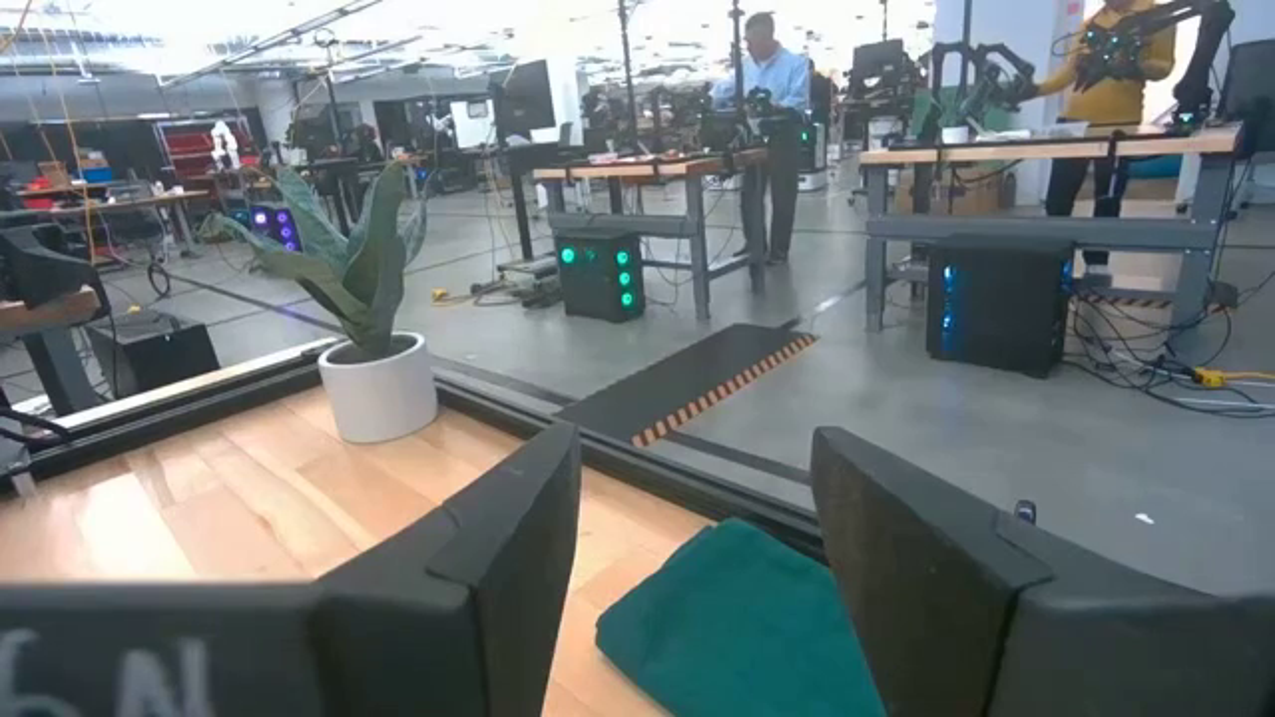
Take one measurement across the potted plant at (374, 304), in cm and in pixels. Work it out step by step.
Physical size ~ 24.5 cm
Edges: (283, 170), (435, 392)
Size in the image = sqrt((435 - 283)**2 + (392 - 170)**2) = 269 px
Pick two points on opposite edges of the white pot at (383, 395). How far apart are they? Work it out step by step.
Physical size ~ 9.0 cm
Edges: (330, 399), (433, 376)
Size in the image = sqrt((433 - 330)**2 + (399 - 376)**2) = 106 px
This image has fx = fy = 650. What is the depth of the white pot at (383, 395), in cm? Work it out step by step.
Distance from the camera = focal length * physical size / size in the image = 650 * 9.0 / 106 = 55.2 cm
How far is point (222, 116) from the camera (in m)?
4.707
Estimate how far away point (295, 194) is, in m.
0.584
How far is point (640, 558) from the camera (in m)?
0.382
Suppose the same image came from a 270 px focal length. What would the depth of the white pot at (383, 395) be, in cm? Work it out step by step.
Distance from the camera = focal length * physical size / size in the image = 270 * 9.0 / 106 = 22.9 cm
